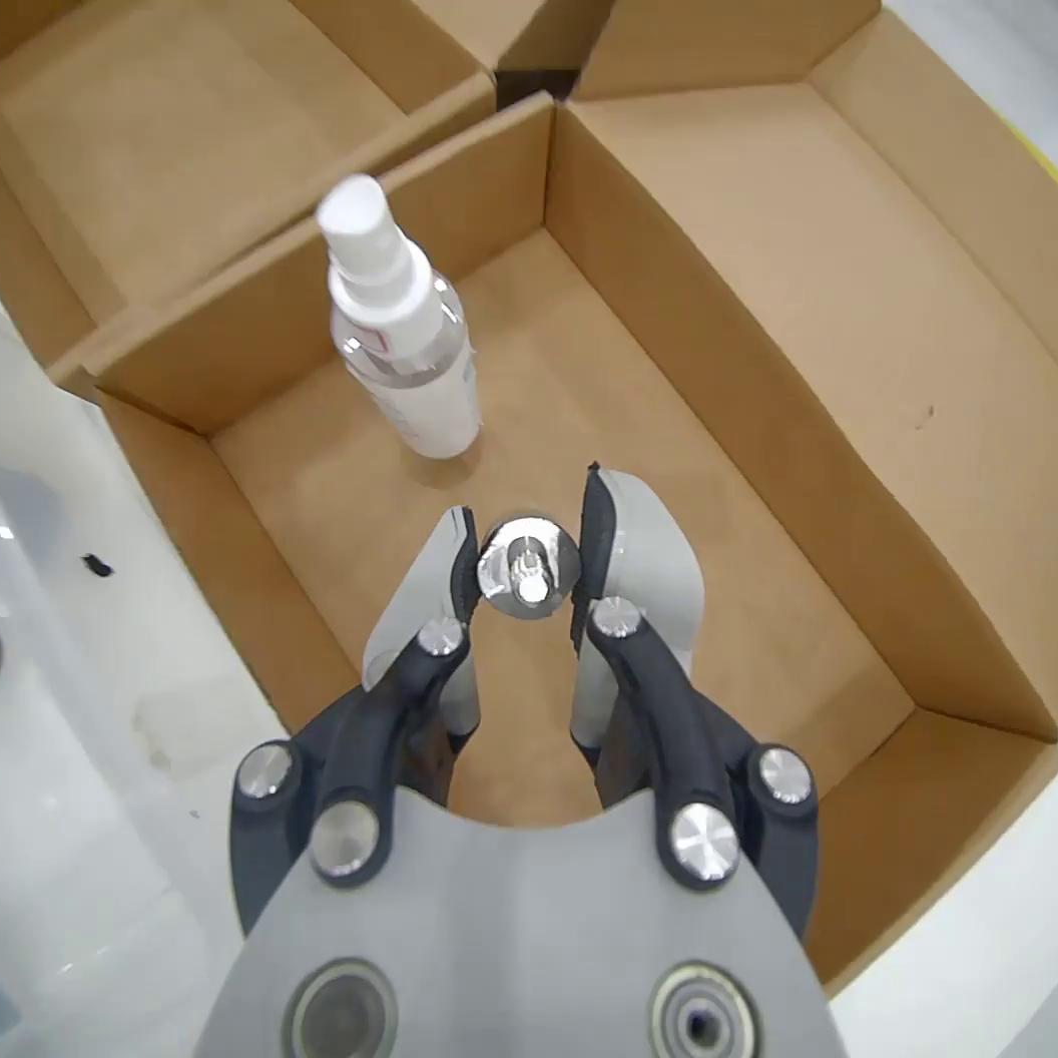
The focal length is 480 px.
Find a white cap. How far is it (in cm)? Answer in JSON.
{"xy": [369, 240], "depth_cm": 9.9}
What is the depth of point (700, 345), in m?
0.207
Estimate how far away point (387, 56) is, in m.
0.235
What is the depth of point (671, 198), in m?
0.185
